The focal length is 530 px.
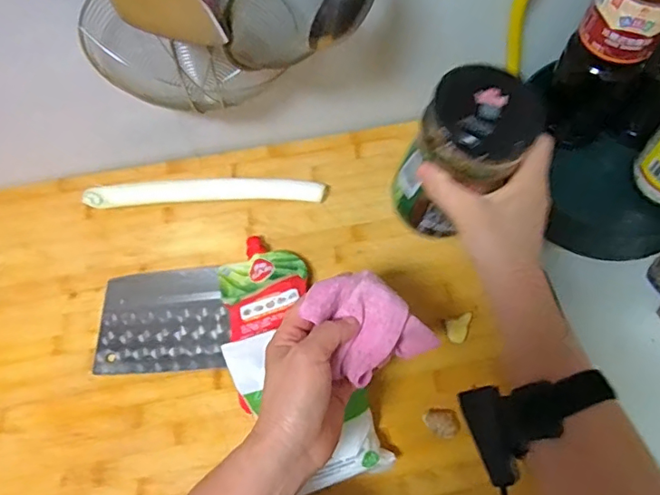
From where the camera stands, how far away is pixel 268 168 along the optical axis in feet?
2.14

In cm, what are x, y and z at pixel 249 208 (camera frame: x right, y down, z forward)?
(-9.4, -4.6, 62.9)

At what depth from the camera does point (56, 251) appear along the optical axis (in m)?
0.62

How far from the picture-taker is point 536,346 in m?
0.37

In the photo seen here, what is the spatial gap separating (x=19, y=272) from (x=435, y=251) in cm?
46.5

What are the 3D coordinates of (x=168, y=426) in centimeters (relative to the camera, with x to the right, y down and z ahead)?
(-15.8, 17.6, 52.6)

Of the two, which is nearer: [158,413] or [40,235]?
[158,413]

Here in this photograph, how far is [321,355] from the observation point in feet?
1.20

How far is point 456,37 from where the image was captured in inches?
21.83

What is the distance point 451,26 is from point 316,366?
38.8 centimetres

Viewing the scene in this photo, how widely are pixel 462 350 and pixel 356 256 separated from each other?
15.5cm

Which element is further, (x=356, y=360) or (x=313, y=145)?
(x=313, y=145)

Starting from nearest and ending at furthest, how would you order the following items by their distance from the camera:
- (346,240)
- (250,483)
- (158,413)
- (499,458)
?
(250,483), (499,458), (158,413), (346,240)

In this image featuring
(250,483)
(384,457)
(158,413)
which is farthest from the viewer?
(158,413)

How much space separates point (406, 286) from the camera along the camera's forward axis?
22.45 inches

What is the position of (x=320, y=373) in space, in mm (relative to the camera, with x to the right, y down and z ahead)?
(-6, 86, 360)

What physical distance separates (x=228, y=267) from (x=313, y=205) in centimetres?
12.3

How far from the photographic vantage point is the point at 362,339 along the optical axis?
0.41 meters

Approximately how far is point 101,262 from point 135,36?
0.25 meters

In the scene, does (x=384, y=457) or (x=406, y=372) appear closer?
(x=384, y=457)

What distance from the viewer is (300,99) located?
61.4cm

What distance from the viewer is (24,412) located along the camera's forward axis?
0.54m

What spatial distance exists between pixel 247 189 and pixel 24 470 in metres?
0.36
